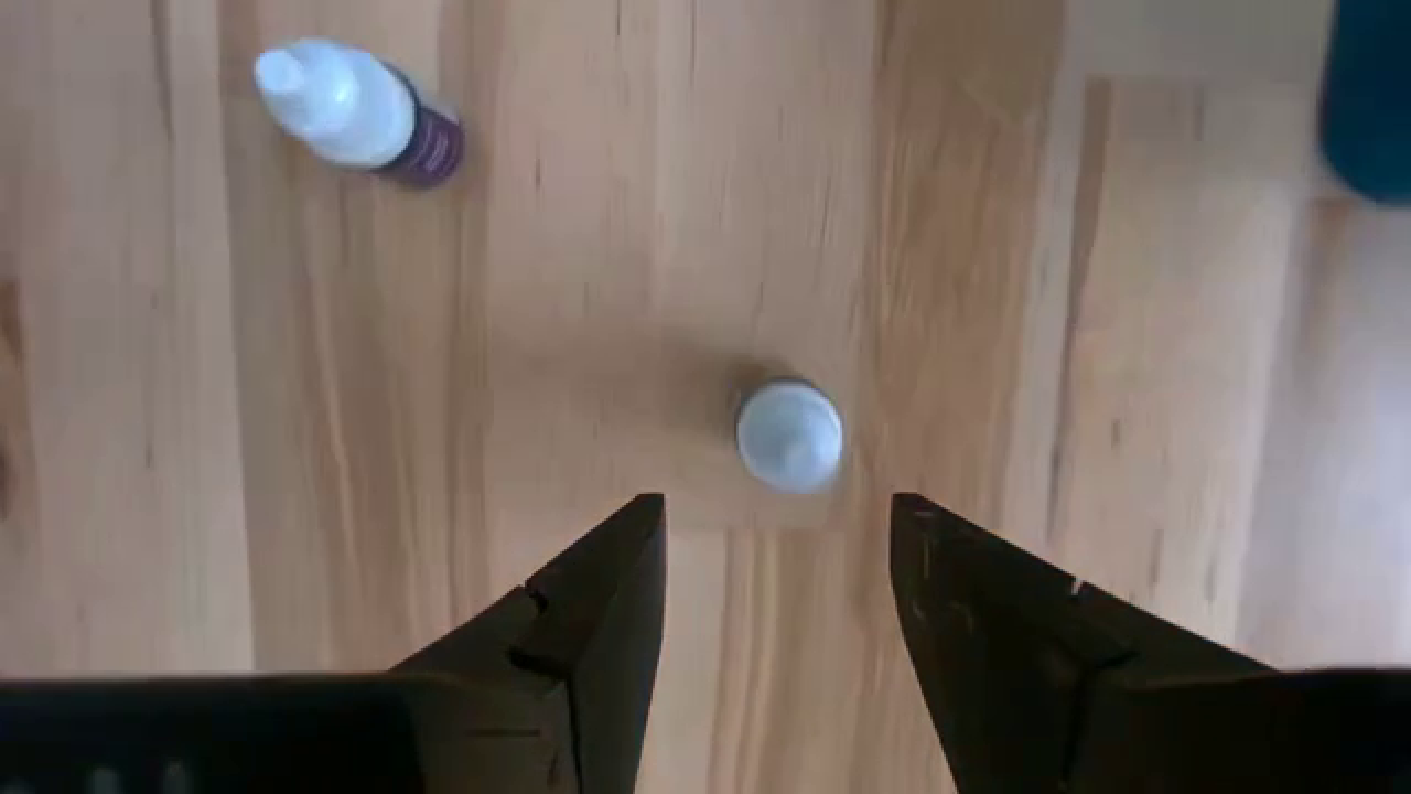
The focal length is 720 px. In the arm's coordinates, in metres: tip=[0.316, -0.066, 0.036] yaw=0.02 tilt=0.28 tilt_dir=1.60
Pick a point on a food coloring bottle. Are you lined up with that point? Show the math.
Food coloring bottle: pixel (788, 435)
Spot straight below the gripper: (778, 507)
Error right in the image ≈ 0.001 m
Error up in the image ≈ 0.012 m
Image right, in the arm's axes = (cos(yaw), sin(yaw)) = (cos(0.02), sin(0.02)) = (1.000, 0.020)
Image up, in the arm's axes = (-sin(yaw), cos(yaw)) = (-0.020, 1.000)
Move = error right * image right + error up * image up = 0.001 * (1.000, 0.020) + 0.012 * (-0.020, 1.000) = (0.001, 0.012) m
Target = tip + move = (0.316, -0.066) + (0.001, 0.012) = (0.317, -0.054) m
Distance to move = sqrt(0.001^2 + 0.012^2) = 0.012 m
Lined up (within 0.02 m)? 0.012 < 0.02, so yes
